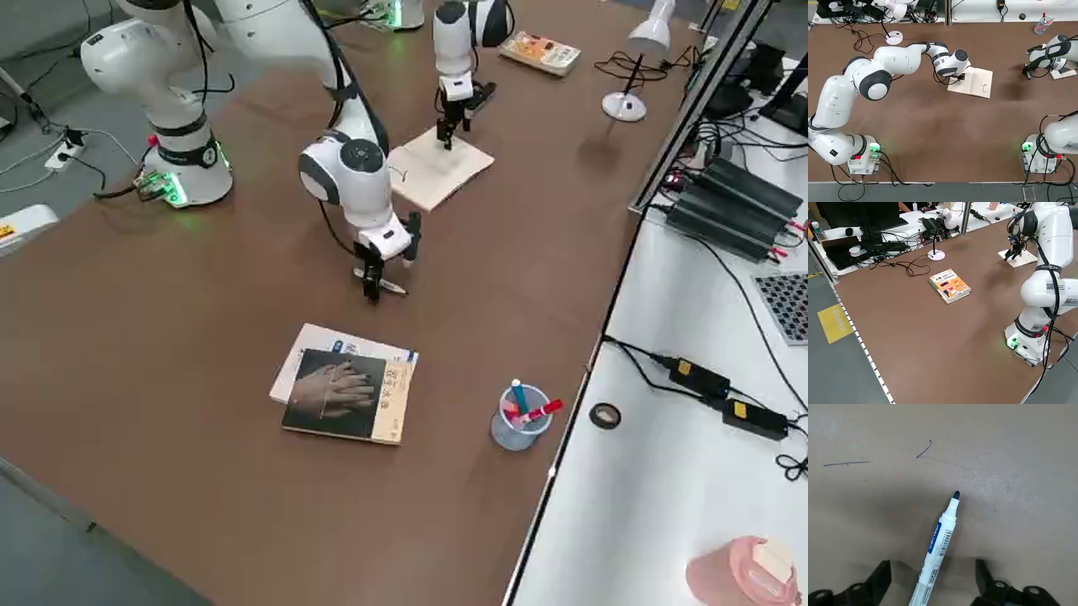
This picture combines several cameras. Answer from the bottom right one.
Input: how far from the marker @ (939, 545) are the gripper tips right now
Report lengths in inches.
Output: 1.0
